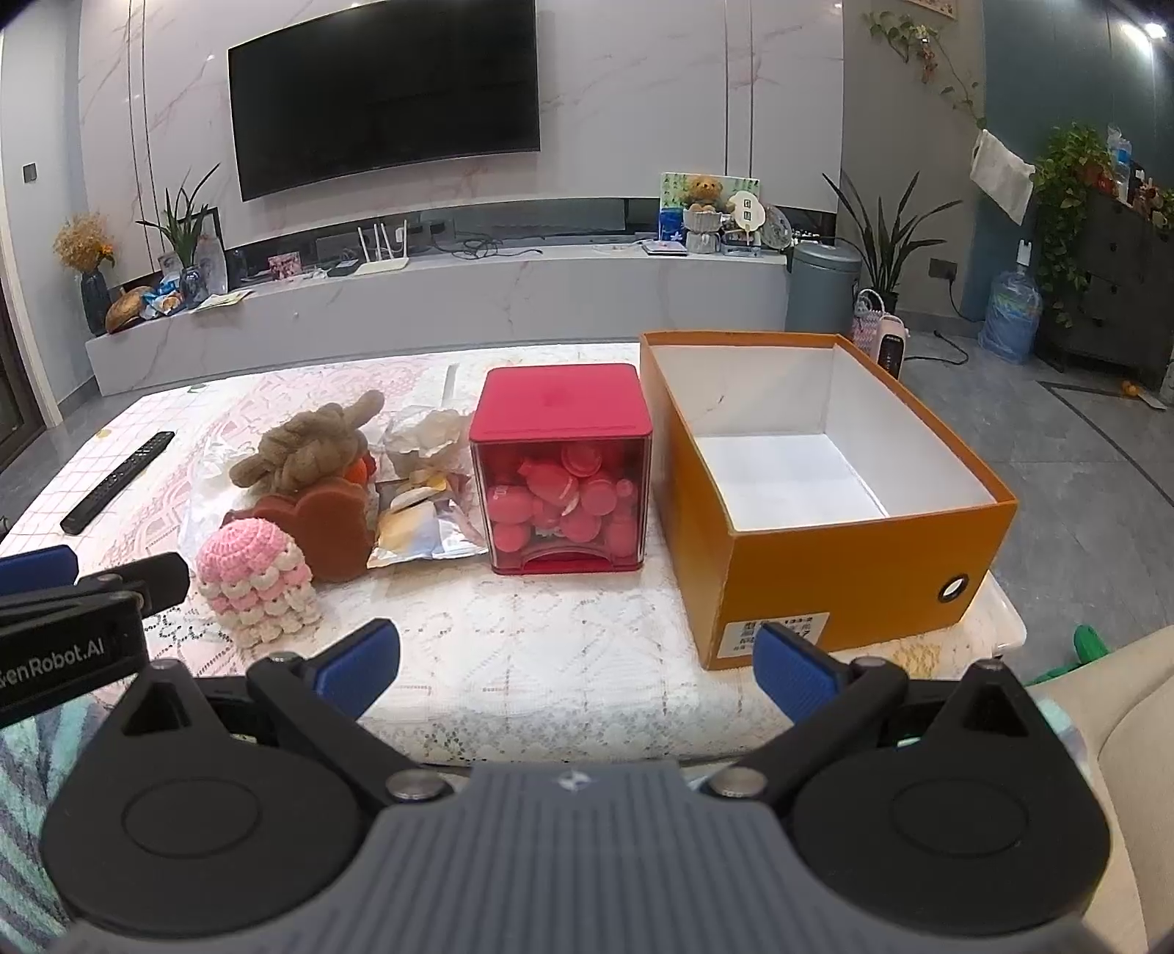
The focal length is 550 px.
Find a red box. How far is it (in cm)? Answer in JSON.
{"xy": [560, 439], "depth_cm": 32.6}
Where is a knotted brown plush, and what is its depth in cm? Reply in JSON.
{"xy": [315, 445], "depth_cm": 37.4}
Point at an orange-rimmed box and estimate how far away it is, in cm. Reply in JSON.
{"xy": [817, 501], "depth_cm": 45.6}
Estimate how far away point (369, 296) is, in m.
1.758
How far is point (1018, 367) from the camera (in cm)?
181.3
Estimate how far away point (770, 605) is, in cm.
28.4
